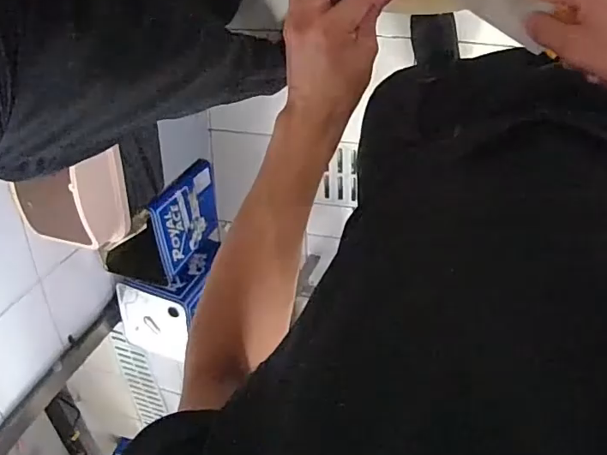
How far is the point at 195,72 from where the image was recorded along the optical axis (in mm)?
897

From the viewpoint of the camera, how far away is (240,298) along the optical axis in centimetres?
40.3

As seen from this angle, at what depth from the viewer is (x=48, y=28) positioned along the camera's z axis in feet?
1.965

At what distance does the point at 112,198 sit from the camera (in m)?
1.101

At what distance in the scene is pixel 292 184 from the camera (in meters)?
0.400

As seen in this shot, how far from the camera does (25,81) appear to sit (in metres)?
0.591

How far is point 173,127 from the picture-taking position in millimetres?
1336

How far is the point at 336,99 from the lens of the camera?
377mm
